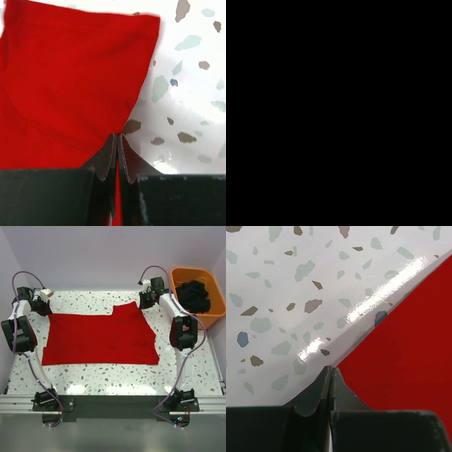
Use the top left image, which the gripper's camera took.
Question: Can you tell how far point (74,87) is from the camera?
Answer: 20.0 cm.

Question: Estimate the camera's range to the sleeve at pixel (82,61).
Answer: 19.4 cm.

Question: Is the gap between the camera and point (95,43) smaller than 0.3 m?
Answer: Yes.

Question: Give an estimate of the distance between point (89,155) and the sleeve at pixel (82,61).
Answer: 10.5 cm.

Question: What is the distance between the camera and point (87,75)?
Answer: 19.5 cm.

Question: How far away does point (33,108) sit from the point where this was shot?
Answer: 21.5 cm.

